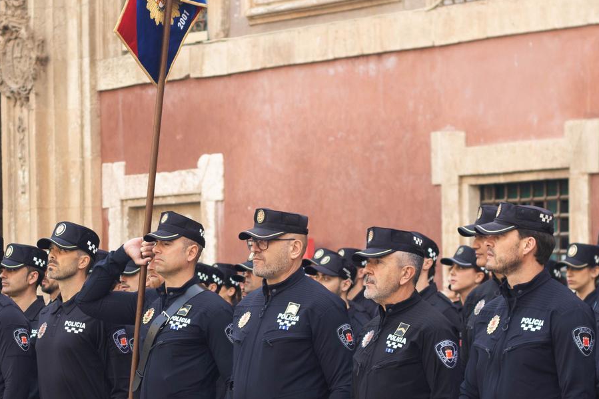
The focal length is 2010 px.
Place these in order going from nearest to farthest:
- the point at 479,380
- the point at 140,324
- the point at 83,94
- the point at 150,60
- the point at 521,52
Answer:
the point at 479,380
the point at 140,324
the point at 150,60
the point at 521,52
the point at 83,94

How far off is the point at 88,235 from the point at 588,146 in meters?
4.50

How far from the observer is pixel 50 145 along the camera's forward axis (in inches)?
692

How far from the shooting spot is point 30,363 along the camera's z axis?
983 centimetres

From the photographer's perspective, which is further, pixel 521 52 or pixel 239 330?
pixel 521 52

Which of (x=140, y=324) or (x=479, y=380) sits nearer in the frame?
(x=479, y=380)

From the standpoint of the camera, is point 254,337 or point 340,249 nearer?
point 254,337

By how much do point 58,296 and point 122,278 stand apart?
205 cm

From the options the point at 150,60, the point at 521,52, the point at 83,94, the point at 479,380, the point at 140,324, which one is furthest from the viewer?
the point at 83,94

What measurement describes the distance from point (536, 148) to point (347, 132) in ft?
6.31

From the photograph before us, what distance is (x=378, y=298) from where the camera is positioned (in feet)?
27.8

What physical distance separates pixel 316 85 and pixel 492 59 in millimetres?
1824

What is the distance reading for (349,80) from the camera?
49.6 ft

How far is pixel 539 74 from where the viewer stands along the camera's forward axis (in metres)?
13.7

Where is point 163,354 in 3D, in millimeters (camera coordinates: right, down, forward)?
(-614, 699, 9069)

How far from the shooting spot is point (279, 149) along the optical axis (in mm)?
15730

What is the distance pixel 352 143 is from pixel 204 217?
1.92m

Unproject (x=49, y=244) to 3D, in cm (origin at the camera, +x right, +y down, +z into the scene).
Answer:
(-125, 22, 1002)

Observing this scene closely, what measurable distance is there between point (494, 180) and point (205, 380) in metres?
5.40

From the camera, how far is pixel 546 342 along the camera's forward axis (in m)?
7.88

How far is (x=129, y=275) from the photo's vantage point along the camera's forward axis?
11745mm

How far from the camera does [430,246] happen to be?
921 cm

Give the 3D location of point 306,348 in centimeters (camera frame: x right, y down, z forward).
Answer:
(3, 64, 866)
